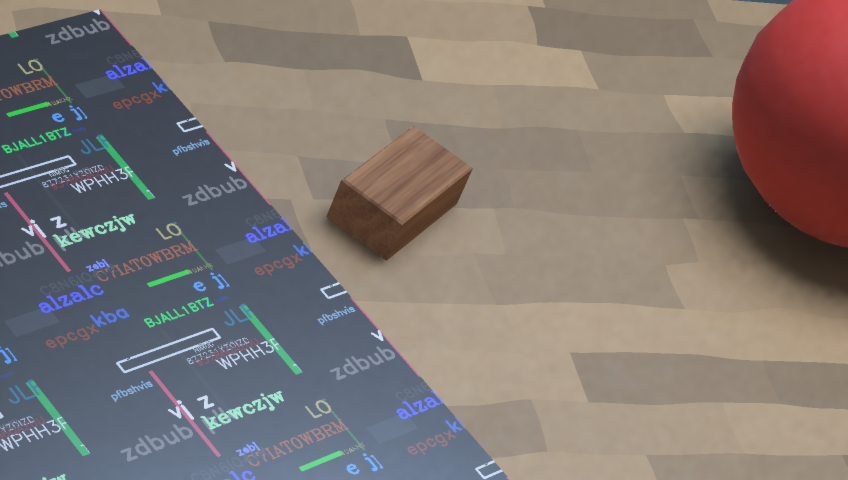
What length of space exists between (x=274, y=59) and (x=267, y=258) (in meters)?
0.119

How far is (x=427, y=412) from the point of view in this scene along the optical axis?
699 millimetres

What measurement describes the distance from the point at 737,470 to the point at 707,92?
159mm

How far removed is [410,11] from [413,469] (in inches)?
8.55

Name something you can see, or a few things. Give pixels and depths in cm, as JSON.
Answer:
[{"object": "block", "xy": [399, 192], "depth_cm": 77.6}]

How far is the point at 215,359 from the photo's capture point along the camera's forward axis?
0.689 m

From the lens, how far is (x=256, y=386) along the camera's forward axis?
2.254ft

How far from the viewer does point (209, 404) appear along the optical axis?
2.224ft

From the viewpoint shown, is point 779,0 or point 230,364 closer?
point 230,364

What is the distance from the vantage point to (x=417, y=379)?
0.706 m

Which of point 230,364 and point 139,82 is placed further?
point 139,82

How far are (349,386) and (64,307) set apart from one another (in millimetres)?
73

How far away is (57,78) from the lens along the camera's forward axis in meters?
0.744

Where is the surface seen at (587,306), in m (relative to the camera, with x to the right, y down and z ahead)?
(0.046, 0.019, 0.791)

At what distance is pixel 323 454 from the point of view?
678mm

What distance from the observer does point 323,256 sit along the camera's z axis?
0.772 meters

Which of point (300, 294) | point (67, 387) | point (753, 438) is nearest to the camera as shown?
point (67, 387)

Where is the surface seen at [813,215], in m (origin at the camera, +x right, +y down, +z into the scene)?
(0.112, -0.007, 0.814)
